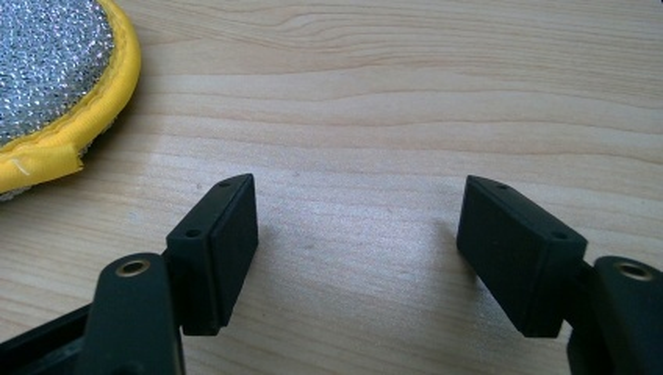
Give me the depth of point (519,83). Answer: about 14.0 cm
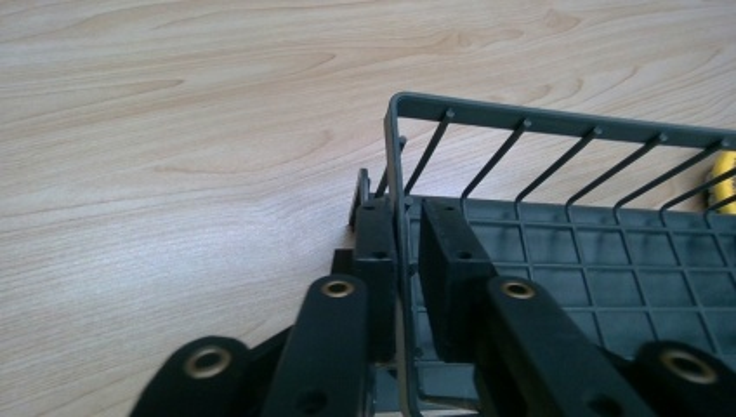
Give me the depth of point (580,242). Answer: about 19.3 cm
